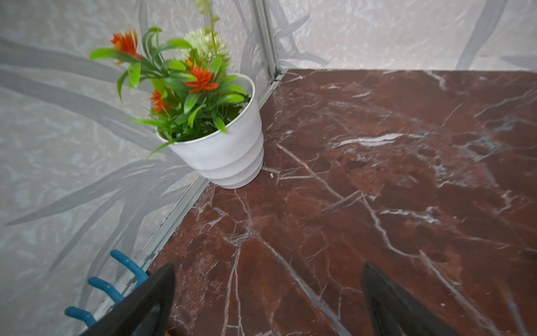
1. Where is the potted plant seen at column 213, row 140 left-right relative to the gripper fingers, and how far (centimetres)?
Left by 5.5 cm.
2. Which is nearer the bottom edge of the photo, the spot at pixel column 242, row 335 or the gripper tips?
The spot at pixel column 242, row 335.
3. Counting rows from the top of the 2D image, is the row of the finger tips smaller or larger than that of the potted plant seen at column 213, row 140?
Larger.
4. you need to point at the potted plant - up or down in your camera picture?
Up.
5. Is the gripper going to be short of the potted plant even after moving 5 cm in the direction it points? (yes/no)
Yes.
